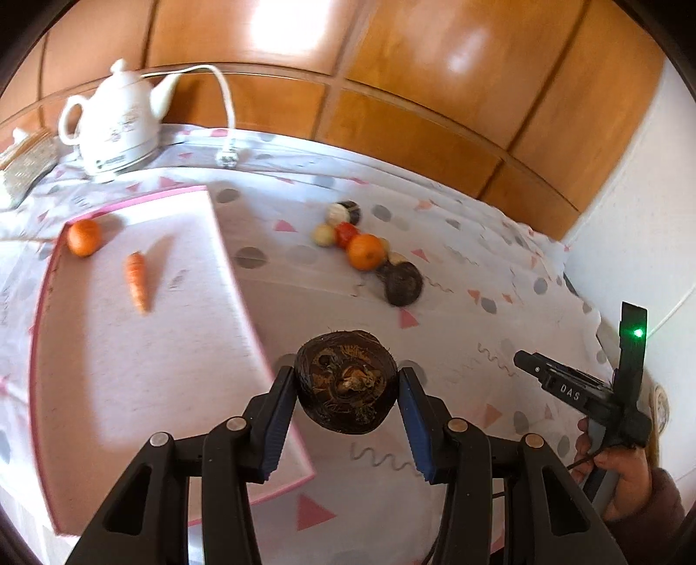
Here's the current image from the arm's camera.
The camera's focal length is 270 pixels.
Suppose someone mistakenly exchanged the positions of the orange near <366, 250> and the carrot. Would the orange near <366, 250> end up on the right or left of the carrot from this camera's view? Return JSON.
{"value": "left"}
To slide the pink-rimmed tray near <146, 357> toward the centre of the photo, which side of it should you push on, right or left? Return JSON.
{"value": "left"}
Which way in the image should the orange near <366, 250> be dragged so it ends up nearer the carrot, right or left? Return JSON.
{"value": "left"}
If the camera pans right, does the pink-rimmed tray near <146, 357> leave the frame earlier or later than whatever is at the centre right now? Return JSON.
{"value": "earlier"}
